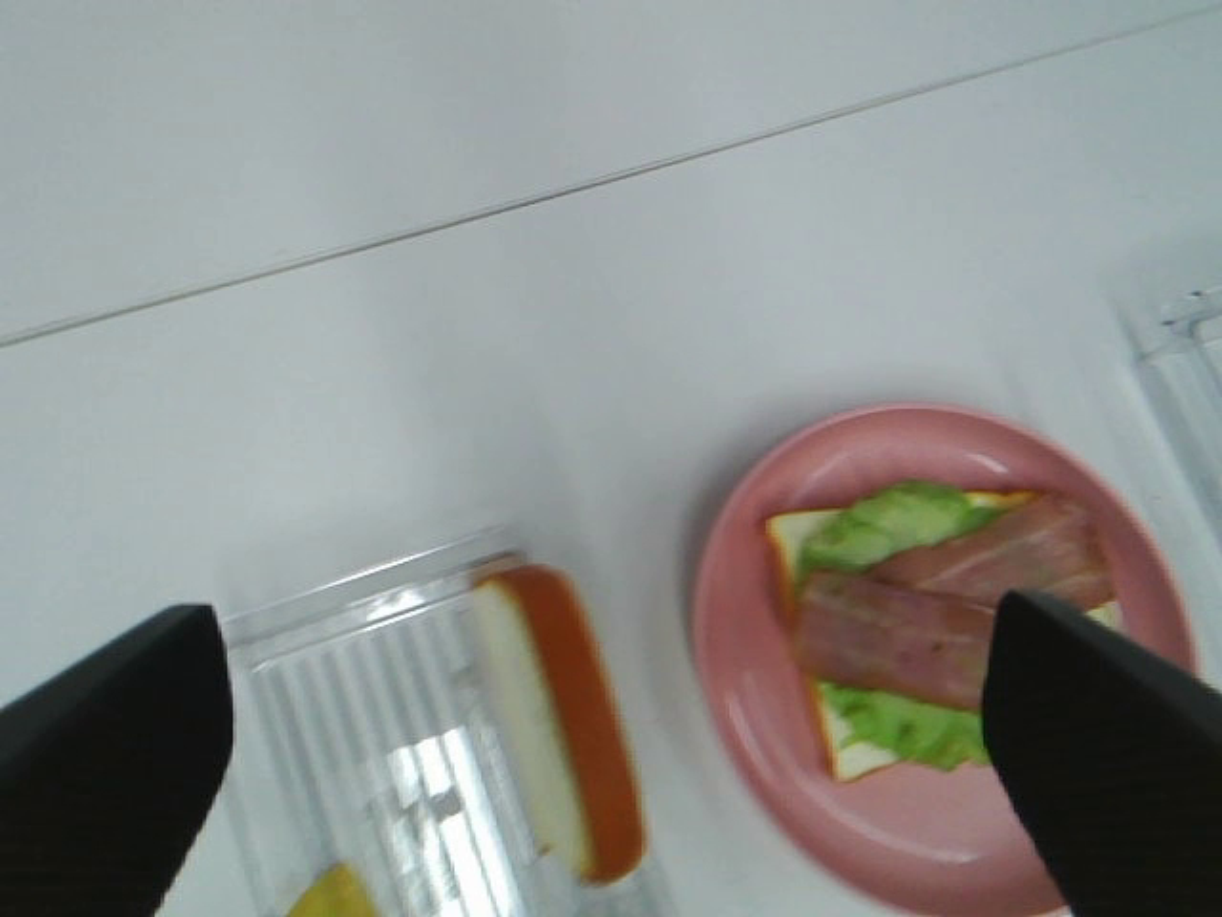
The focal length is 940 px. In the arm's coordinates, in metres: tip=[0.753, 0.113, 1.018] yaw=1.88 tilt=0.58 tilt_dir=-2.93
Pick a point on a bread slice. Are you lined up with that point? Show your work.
Bread slice: at (556, 717)
Going straight down, the gripper lands at: (556, 641)
Gap right in the image ≈ 0.001 m
Gap up in the image ≈ -0.021 m
Image right, in the arm's axes = (cos(yaw), sin(yaw)) = (cos(1.88), sin(1.88)) = (-0.304, 0.953)
Image up, in the arm's axes = (-sin(yaw), cos(yaw)) = (-0.953, -0.304)
Move = gap right × image right + gap up × image up = 0.001 × (-0.304, 0.953) + (-0.021) × (-0.953, -0.304) = (0.020, 0.007) m
New position = tip + move = (0.753, 0.113) + (0.020, 0.007) = (0.773, 0.120) m
Distance to move = √(0.020² + 0.007²) = 0.021 m
Lined up (within 0.02 m)? 0.021 ≥ 0.02, so no
